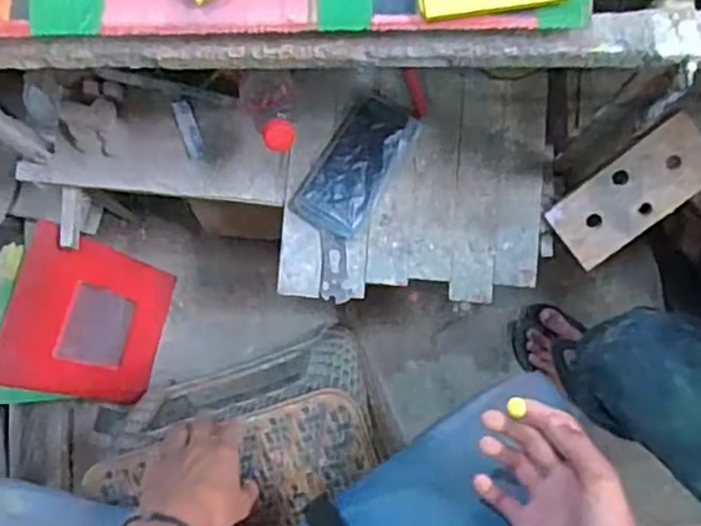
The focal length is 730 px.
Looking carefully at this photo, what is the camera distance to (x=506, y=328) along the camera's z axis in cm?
113.5

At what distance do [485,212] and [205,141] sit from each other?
0.352 meters

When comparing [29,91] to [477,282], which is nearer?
[477,282]

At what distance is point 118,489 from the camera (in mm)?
680

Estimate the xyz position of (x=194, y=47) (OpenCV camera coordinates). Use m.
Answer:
(-0.129, -0.176, 0.608)

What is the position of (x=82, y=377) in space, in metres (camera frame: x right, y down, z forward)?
(-0.380, 0.162, 1.018)

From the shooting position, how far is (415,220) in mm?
887

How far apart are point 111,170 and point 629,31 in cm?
59.6

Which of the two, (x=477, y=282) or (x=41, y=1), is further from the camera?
(x=477, y=282)

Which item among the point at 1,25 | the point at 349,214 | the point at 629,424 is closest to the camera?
the point at 1,25

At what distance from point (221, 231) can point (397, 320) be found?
310mm

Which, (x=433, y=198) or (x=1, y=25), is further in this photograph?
(x=433, y=198)

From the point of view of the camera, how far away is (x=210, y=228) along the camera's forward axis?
113.5 cm

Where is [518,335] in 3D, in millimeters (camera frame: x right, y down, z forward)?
(259, 112, 1130)

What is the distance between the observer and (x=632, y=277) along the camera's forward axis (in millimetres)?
1147

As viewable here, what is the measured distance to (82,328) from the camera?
99.2 cm

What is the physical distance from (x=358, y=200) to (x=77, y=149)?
1.127 ft

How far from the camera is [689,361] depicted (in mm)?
645

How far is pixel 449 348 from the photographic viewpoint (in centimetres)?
115.5

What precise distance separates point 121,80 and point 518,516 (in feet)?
2.166

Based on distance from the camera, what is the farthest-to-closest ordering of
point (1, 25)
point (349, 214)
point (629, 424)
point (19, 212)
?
1. point (19, 212)
2. point (349, 214)
3. point (629, 424)
4. point (1, 25)

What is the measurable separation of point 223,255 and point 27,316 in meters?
0.340

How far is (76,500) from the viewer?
24.75 inches
